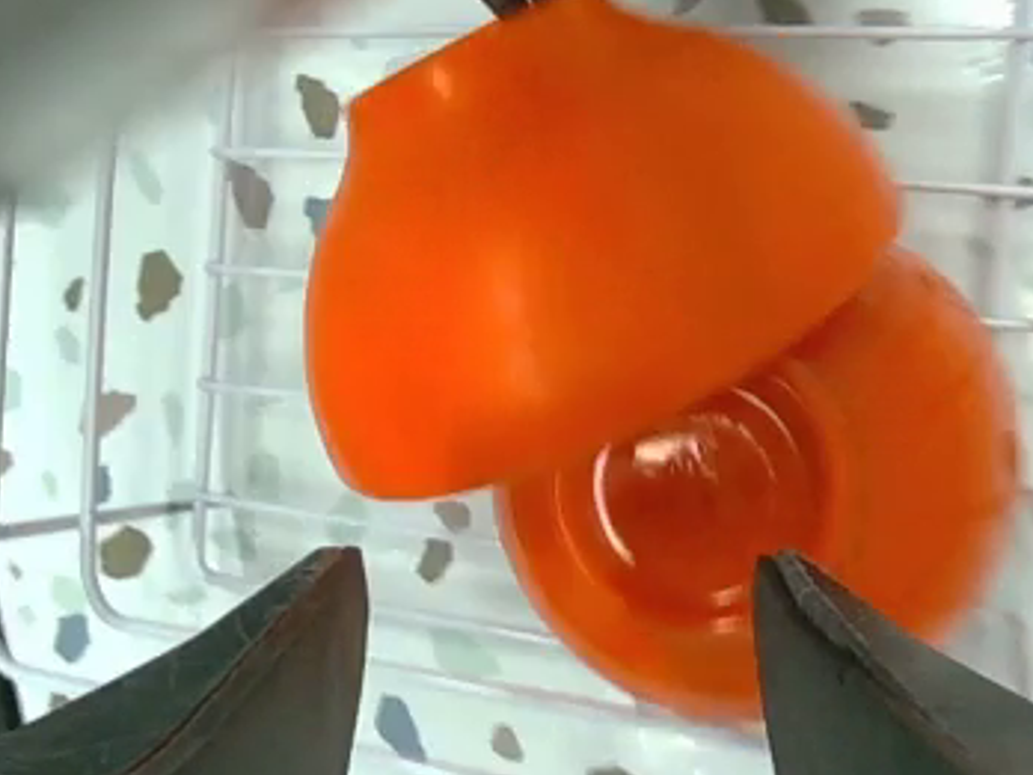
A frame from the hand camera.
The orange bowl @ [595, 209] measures 63 mm across.
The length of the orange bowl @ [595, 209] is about 91 mm.
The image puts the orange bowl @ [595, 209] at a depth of 165 mm.
